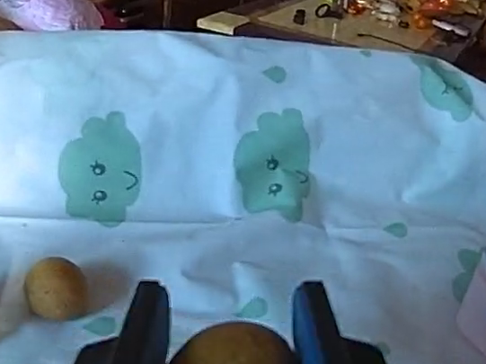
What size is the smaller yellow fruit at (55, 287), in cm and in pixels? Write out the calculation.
Actual span ≈ 2.5 cm
Edge pixels: (53, 257), (59, 321)
Apparent span = √((59 - 53)² + (321 - 257)²) = 64 px
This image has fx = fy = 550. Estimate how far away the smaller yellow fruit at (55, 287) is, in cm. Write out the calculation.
Distance = focal length · actual span / apparent span = 550 · 2.5 / 64 = 21.5 cm
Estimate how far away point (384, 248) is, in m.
0.266
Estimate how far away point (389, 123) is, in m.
0.302
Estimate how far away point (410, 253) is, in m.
0.264
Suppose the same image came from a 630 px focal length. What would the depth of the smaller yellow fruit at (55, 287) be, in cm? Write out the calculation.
Distance = focal length · actual span / apparent span = 630 · 2.5 / 64 = 24.6 cm
